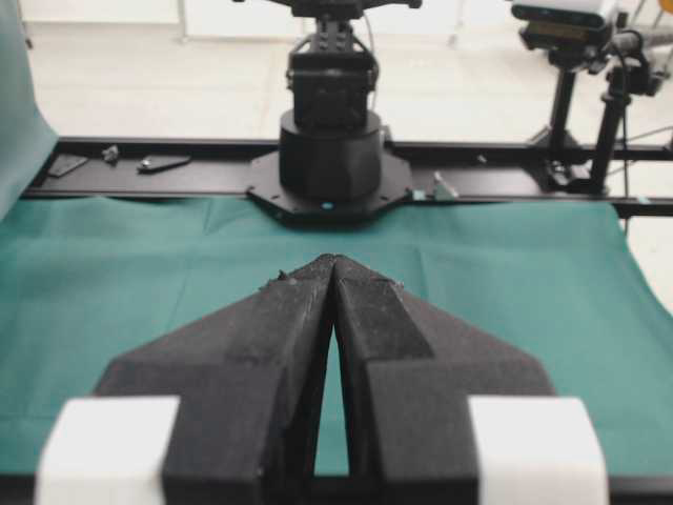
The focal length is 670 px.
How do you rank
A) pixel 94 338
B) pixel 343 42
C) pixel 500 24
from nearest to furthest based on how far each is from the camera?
pixel 94 338 < pixel 343 42 < pixel 500 24

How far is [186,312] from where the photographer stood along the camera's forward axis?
1.765 feet

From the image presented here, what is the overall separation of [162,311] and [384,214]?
9.85 inches

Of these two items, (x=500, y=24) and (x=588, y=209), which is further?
(x=500, y=24)

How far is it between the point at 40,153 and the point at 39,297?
226mm

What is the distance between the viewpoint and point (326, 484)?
62mm

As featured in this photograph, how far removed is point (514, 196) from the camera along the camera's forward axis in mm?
732

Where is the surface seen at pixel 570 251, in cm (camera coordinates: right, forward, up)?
(23.5, 63.8, -0.4)

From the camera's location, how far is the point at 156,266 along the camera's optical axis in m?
0.588

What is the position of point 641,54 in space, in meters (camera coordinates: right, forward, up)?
(0.359, 0.753, 0.220)

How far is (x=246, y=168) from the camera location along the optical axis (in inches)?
29.72

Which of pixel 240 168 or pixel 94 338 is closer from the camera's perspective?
pixel 94 338

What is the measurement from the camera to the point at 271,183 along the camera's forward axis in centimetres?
69.6

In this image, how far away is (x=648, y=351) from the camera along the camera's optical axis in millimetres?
537

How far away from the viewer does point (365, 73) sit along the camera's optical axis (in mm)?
622

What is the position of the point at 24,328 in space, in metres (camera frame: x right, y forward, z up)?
(-0.225, 0.501, -0.061)

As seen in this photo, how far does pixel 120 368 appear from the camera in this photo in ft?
0.203

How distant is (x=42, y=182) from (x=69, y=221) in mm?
94

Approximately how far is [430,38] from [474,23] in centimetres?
24.8

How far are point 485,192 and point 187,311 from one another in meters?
0.372

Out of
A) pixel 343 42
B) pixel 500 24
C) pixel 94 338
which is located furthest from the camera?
pixel 500 24
